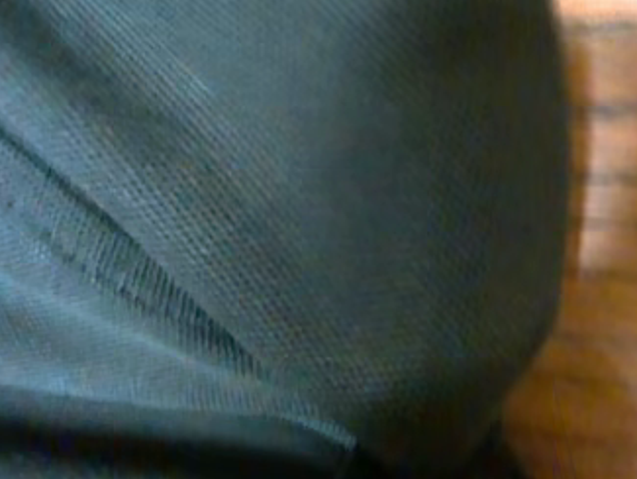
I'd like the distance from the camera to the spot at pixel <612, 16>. 3 in.
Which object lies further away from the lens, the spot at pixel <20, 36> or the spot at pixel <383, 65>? The spot at pixel <20, 36>.
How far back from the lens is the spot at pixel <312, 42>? 3 in.
